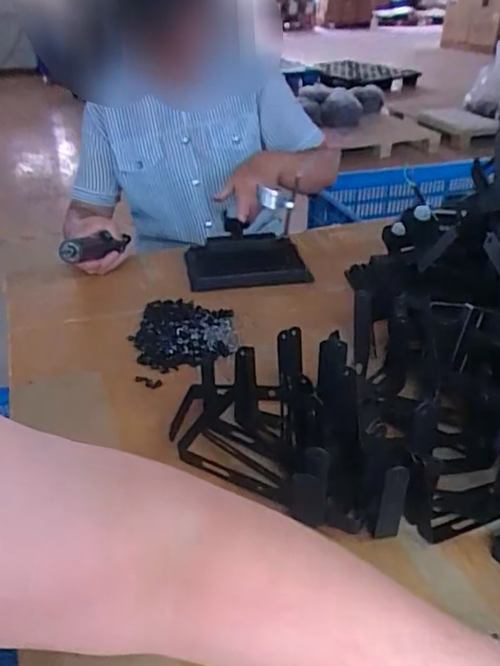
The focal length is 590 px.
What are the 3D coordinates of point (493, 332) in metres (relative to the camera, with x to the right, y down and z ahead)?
(0.235, 0.000, 0.568)

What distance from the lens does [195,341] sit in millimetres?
729

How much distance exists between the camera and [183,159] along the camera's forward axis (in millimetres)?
1064

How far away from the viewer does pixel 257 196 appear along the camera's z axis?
93.7 centimetres

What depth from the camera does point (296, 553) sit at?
29.7 centimetres

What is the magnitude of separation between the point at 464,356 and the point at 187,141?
668 mm

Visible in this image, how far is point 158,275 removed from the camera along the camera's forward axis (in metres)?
0.894

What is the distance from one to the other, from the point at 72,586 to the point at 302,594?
0.109 metres

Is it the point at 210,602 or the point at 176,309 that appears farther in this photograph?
the point at 176,309

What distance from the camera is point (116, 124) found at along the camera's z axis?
1.086 metres

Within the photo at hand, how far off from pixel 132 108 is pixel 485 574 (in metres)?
0.982

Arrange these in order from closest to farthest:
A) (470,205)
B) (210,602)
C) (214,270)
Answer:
(210,602) < (470,205) < (214,270)

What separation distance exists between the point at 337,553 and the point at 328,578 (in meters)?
0.016

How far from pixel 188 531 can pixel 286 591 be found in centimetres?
5.6

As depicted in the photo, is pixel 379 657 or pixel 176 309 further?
pixel 176 309

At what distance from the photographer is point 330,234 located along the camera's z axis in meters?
1.014

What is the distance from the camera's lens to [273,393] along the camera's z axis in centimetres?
63.0

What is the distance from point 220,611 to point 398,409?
38.5cm

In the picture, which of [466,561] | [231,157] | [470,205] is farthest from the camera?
[231,157]

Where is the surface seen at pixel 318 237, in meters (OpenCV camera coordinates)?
(0.117, -0.164, 1.016)

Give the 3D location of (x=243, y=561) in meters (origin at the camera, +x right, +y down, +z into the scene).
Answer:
(-0.003, 0.111, 0.285)

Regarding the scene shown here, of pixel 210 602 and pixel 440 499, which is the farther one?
pixel 440 499

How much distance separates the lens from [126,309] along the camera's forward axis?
80.8 centimetres
